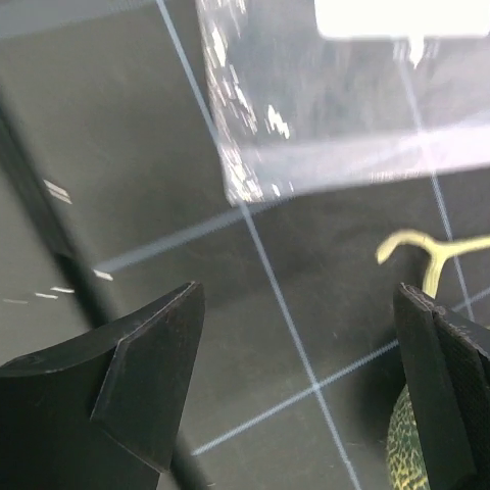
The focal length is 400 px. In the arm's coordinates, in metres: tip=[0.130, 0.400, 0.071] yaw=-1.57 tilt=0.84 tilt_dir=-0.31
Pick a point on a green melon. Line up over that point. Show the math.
Green melon: pixel (406, 467)
Spot straight below the gripper: (262, 270)
Offset right in the picture: about 0.054 m
Offset up in the picture: about -0.084 m
Picture right, in the arm's axes = (cos(yaw), sin(yaw)) = (cos(-1.57), sin(-1.57)) = (0.001, -1.000)
Picture up, in the arm's axes = (-sin(yaw), cos(yaw)) = (1.000, 0.001)
Move = offset right * picture right + offset up * picture up = 0.054 * (0.001, -1.000) + (-0.084) * (1.000, 0.001) = (-0.084, -0.054) m
New position = tip + move = (0.130, 0.400) + (-0.084, -0.054) = (0.046, 0.346) m
Distance to move = sqrt((-0.084)^2 + (-0.054)^2) = 0.100 m
Lined up already (within 0.02 m)? 0.100 >= 0.02, so no
